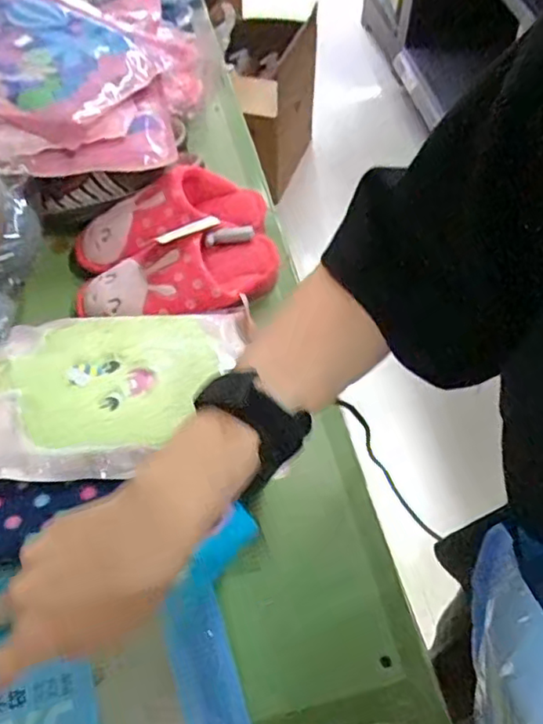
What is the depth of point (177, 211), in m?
0.618
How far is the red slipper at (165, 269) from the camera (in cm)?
60.9
